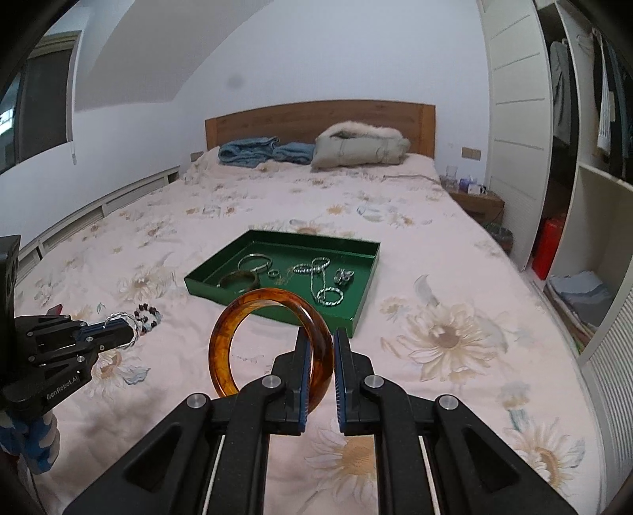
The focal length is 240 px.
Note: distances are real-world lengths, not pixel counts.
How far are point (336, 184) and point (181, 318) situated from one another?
2.935 feet

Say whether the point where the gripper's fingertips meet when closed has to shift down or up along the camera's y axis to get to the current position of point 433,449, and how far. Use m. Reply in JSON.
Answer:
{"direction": "down", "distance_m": 0.019}

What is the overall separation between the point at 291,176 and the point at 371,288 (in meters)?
1.05

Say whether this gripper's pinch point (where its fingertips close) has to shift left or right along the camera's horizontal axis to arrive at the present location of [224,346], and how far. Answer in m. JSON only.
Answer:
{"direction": "left", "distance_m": 0.058}

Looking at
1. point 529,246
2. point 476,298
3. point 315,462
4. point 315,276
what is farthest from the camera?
point 529,246

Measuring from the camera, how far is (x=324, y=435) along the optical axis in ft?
0.63

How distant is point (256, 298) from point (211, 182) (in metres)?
1.46

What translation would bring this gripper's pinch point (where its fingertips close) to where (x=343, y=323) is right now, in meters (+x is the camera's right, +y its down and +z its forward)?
(0.025, 0.027, 0.161)

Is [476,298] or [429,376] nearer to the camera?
[429,376]

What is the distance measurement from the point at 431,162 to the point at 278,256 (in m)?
1.26

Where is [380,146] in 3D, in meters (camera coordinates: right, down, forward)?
(0.315, -0.666, 1.175)

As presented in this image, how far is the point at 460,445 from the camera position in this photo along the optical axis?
45 millimetres

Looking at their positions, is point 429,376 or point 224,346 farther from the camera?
point 429,376

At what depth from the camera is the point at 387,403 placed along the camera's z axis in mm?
67

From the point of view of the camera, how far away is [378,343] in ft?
0.94

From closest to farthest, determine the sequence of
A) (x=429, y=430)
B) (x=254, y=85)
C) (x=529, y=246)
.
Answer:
1. (x=429, y=430)
2. (x=529, y=246)
3. (x=254, y=85)

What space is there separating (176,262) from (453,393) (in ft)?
1.84

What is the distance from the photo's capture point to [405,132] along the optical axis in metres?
1.46

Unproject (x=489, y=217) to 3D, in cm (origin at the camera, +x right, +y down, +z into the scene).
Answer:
(110.6, -34.9, 131.0)

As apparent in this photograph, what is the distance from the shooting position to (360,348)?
0.28m

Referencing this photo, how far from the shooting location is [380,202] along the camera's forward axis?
0.79 metres

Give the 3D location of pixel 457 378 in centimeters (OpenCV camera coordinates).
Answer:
(15.2, 12.2, 22.6)

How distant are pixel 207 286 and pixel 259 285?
0.09 m

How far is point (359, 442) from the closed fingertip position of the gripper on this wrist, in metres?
0.14

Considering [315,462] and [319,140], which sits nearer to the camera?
[315,462]

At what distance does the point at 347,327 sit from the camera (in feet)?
0.96

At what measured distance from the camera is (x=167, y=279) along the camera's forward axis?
0.42 metres
